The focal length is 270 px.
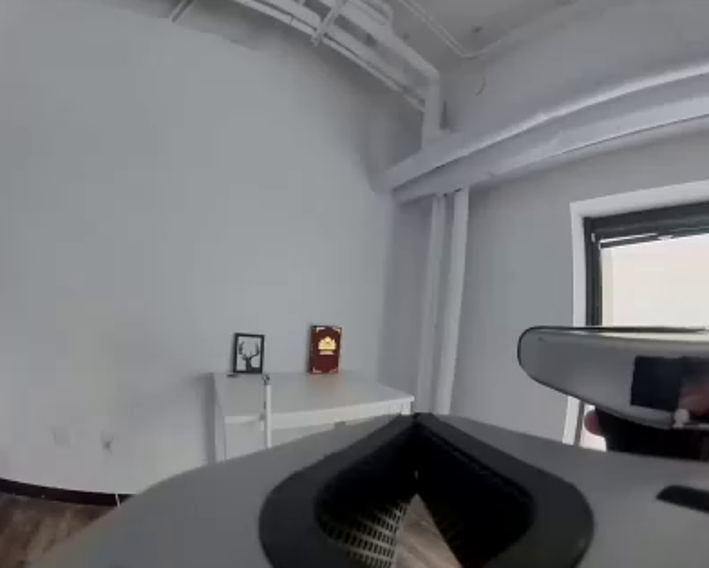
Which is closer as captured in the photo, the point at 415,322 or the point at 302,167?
the point at 302,167

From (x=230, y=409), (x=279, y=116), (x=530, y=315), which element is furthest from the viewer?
(x=279, y=116)

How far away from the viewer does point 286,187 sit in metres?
1.517

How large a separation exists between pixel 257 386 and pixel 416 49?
2603 millimetres

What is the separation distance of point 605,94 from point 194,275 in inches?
76.49

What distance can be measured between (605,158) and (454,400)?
1.661m

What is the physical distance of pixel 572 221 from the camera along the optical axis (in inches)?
43.25

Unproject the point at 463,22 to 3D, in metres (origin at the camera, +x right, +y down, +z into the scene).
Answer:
(0.712, -1.933, 1.416)

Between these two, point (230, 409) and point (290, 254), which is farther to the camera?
point (290, 254)

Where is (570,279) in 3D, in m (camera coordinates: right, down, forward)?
(1.047, -0.016, 1.081)

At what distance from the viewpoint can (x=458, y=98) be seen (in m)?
1.739

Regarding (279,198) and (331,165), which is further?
(331,165)

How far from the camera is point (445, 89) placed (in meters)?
1.866

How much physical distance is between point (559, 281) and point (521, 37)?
1.721 m

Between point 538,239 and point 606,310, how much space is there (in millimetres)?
575

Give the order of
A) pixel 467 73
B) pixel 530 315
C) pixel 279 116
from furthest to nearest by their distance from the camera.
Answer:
pixel 467 73 → pixel 279 116 → pixel 530 315

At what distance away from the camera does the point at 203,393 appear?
49.91 inches

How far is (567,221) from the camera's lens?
3.664ft

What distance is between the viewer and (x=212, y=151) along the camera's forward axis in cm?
130.5

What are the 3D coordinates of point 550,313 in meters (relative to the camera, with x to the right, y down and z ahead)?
(0.975, 0.160, 1.152)

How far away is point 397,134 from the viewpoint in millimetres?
1958

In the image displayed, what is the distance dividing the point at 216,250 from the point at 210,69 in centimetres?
104.0

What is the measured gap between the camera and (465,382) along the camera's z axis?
5.099 feet
